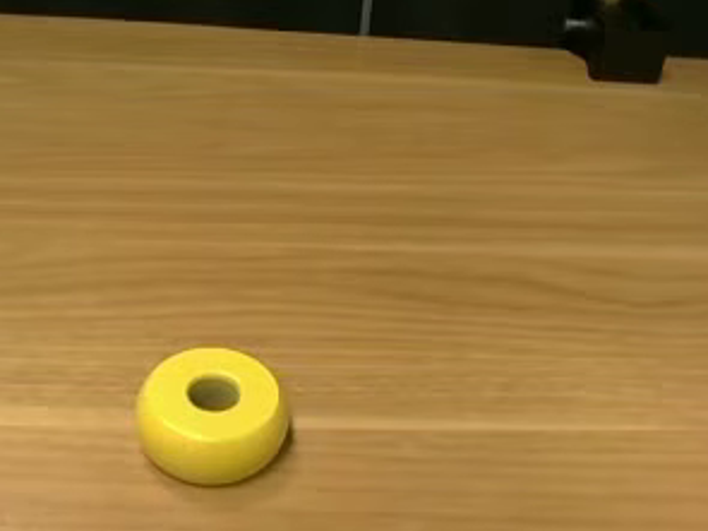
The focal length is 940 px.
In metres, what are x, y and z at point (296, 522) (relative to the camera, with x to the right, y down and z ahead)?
(-0.018, 0.077, 0.282)

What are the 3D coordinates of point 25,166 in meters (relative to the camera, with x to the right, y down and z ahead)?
(-0.154, -0.046, 0.428)

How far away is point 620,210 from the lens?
46.5 cm

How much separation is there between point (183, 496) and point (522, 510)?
0.105m

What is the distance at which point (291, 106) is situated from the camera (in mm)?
514

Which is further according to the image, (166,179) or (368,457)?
(166,179)

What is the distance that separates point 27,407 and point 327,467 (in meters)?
0.101

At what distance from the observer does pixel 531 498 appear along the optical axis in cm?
30.3

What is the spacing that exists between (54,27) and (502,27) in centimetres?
32.1

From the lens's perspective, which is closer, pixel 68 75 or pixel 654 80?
pixel 68 75

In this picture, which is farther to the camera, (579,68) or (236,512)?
(579,68)

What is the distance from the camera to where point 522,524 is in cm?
29.4

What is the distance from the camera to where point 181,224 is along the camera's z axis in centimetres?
40.5

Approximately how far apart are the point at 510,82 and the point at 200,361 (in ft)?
1.121

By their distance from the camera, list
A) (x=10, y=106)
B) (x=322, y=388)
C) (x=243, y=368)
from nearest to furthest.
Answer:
(x=243, y=368) → (x=322, y=388) → (x=10, y=106)

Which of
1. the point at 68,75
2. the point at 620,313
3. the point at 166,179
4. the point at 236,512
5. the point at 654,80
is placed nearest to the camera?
the point at 236,512

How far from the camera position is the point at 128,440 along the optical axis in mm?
299

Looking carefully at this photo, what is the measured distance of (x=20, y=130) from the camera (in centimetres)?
45.5

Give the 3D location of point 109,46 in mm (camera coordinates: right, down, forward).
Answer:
(-147, -131, 552)

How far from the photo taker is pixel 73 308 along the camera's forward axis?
1.143 ft

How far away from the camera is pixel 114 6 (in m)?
0.650

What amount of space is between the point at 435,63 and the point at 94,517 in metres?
0.398

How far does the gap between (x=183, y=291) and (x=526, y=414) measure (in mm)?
138
